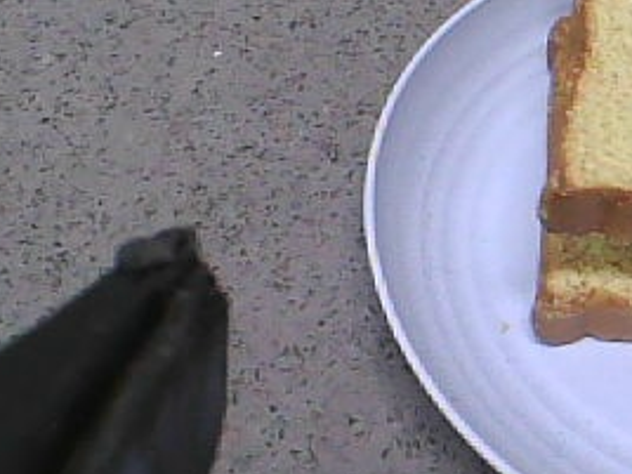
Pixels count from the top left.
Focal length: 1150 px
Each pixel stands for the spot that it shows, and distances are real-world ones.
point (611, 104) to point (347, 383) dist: 107 mm.
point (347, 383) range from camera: 336 mm.
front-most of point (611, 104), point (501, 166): Point (611, 104).
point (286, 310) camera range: 352 mm.
